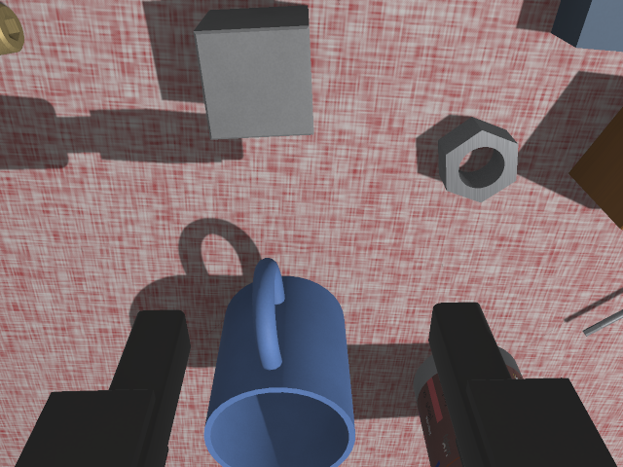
How much distance separates the camera from the mug at (291, 370)? Use mm. Digits only. Answer: 240
How much is the distance from the nut at (485, 175) to the block at (256, 72)? Use mm. Digits only. Answer: 124
How far does the nut at (485, 175) lie from the point of view of this shot? Use mm. Digits only. Answer: 257
Now determine: the surface at (509, 105) or the block at (256, 72), which is farther from the camera? Answer: surface at (509, 105)
